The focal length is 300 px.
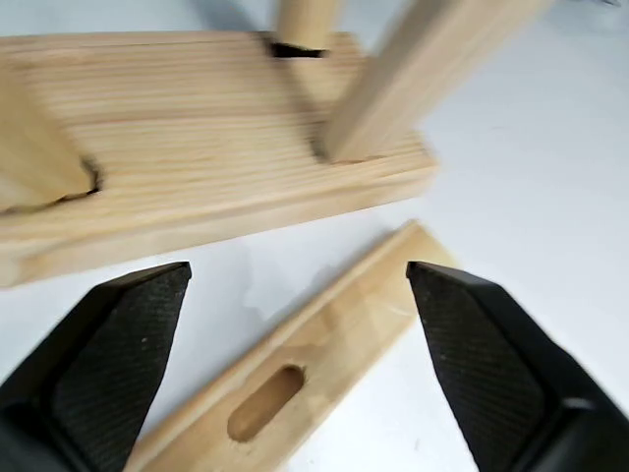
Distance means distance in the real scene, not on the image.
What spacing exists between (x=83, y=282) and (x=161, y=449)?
7.5 cm

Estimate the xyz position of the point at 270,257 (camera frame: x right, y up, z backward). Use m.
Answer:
(-0.018, -0.002, -0.146)

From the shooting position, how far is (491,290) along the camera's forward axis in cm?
6.9

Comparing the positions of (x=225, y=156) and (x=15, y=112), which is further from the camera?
(x=225, y=156)

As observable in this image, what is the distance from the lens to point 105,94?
0.147m

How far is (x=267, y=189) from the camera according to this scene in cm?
14.1

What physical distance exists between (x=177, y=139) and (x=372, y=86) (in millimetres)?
92

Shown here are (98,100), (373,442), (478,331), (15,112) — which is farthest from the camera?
(98,100)

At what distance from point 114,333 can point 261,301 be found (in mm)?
73

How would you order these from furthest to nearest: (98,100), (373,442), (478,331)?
(98,100) > (373,442) > (478,331)

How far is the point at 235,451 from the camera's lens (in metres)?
0.099

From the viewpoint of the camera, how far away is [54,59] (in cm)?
15.3

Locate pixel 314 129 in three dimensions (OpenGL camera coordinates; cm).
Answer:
(0.5, 6.8, -16.3)

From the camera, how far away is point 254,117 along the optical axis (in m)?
0.159

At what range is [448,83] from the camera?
0.119 m

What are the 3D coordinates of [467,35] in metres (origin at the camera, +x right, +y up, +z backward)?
(0.054, 0.073, -0.100)

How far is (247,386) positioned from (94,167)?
0.109 meters

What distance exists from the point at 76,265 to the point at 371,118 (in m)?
0.140

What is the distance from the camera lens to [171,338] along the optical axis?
3.52 inches

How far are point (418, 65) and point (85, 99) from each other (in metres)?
0.151

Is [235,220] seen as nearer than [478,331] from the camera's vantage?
No

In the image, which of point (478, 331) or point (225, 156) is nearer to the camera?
point (478, 331)

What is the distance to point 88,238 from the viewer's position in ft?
0.377
